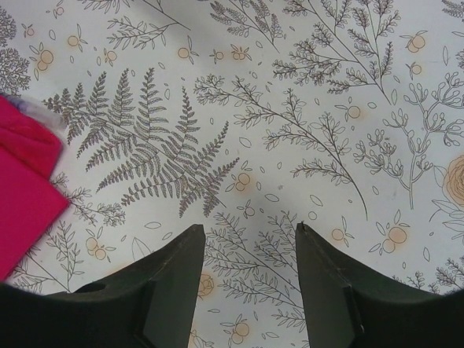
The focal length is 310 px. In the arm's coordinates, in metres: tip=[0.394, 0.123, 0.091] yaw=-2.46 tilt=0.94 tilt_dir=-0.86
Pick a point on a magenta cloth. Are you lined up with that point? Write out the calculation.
Magenta cloth: at (32, 204)
Where the gripper would land if lowered vertically: (255, 225)
Offset right in the image ≈ -0.161 m
Offset up in the image ≈ 0.016 m
Image right, in the arm's axes = (cos(yaw), sin(yaw)) = (cos(-2.46), sin(-2.46)) = (-0.777, -0.630)
Image up, in the arm's axes = (-sin(yaw), cos(yaw)) = (0.630, -0.777)
Move = offset right × image right + offset up × image up = -0.161 × (-0.777, -0.630) + 0.016 × (0.630, -0.777) = (0.135, 0.089) m
Goal = tip + move = (0.394, 0.123) + (0.135, 0.089) = (0.529, 0.212) m
Distance to move = √(0.135² + 0.089²) = 0.162 m
Lined up (within 0.02 m)? 0.162 ≥ 0.02, so no
